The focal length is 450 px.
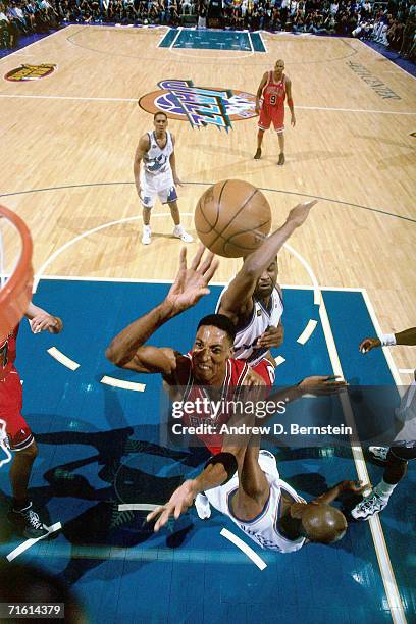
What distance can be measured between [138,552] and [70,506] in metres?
0.67

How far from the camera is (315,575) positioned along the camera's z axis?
3.31 metres

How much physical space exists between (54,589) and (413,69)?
20.2m

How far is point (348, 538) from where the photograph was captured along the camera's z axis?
139 inches

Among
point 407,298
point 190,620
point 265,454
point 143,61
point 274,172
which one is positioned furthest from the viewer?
point 143,61

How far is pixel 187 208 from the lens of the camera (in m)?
7.82

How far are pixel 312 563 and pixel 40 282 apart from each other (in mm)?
4495

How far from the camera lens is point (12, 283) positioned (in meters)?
2.02

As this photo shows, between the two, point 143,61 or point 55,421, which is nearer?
point 55,421

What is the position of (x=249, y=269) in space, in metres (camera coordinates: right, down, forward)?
(0.25, -0.25, 2.72)

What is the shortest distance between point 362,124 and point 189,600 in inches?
460

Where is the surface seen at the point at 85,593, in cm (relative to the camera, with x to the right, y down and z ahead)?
(-85, 196, 316)

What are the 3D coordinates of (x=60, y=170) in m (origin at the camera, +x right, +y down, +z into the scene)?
(-2.87, -2.75, 8.86)

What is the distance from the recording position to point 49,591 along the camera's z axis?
3.15 metres

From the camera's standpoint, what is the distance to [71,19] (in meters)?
23.3

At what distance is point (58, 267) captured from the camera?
627 centimetres

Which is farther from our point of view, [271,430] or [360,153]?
[360,153]

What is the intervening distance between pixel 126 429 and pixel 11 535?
1218 mm

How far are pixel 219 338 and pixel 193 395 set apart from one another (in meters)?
0.53

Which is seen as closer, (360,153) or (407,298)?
(407,298)

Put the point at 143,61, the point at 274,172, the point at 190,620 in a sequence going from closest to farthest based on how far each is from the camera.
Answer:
1. the point at 190,620
2. the point at 274,172
3. the point at 143,61

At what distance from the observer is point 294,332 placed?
17.5 ft

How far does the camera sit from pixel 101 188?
8344 millimetres
